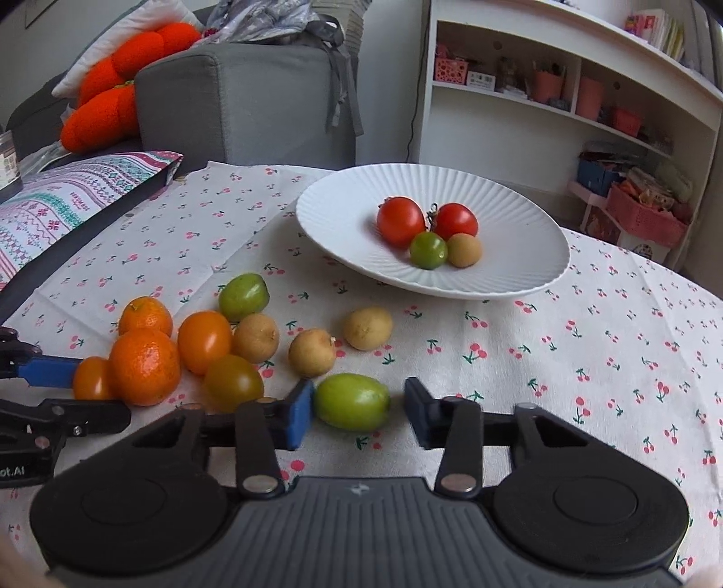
The image puts the spot at pixel 382,456 at a depth of 0.14m.
Taking depth into account, the spot at pixel 167,174 and the spot at pixel 114,233 are 0.15m apart.
Along the camera's viewing axis, the spot at pixel 129,239 is 0.29m out.
